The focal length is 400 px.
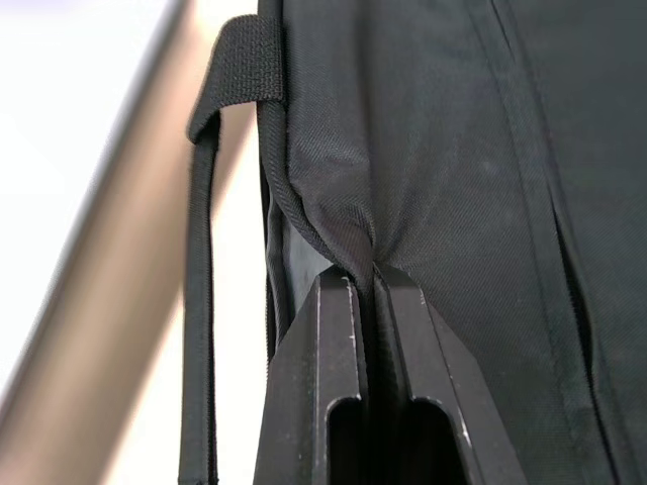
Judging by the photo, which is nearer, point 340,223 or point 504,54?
point 340,223

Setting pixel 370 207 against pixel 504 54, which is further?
pixel 504 54

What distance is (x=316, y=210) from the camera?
9.6 cm

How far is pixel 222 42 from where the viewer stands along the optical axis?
0.112 metres

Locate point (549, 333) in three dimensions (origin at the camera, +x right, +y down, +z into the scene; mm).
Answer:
(62, 25, 107)

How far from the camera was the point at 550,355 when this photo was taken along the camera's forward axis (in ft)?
0.346

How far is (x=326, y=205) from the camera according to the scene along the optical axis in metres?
0.097

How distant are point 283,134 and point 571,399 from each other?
10.3 centimetres

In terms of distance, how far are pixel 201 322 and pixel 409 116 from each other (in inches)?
3.43

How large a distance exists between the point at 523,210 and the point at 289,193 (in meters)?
0.071

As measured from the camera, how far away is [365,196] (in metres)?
0.103

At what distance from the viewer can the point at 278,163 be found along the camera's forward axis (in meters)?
0.103

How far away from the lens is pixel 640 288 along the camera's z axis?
107 mm

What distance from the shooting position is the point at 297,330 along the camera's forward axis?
0.069m

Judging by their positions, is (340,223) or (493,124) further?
(493,124)

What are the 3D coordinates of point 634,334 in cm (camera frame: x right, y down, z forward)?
(8.3, 2.5, 10.5)

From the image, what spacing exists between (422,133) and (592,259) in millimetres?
61

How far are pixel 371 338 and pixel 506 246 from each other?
5.9 cm

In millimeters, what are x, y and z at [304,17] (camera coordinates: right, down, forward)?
(-5, -70, 123)

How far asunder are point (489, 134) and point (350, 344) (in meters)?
0.093

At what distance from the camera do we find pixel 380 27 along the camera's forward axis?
0.135 meters
